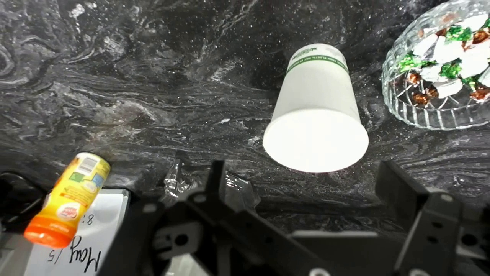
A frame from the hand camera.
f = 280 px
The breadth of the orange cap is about 1.9 in.
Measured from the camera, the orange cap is 19.2 in away.
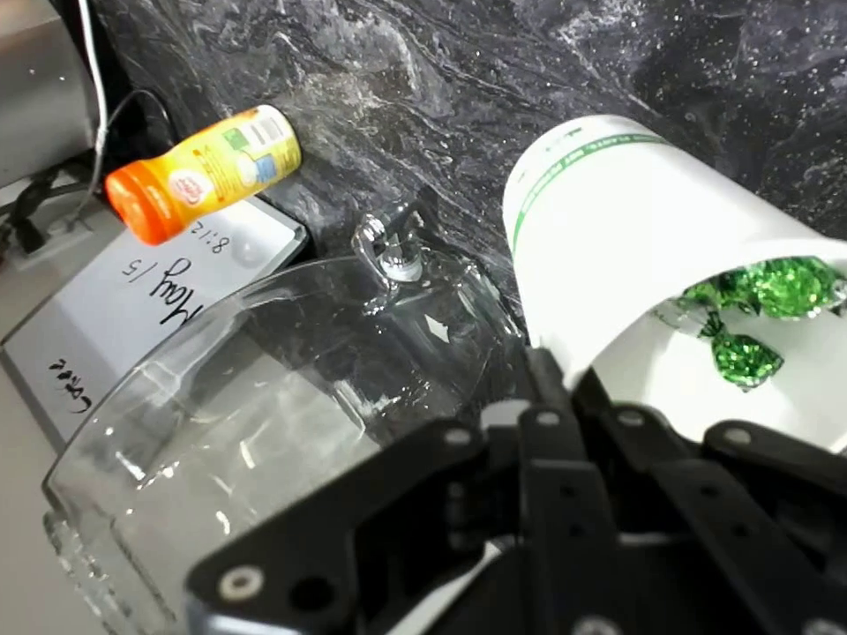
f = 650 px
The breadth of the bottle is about 2.8 in.
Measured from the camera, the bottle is 23.5 in away.
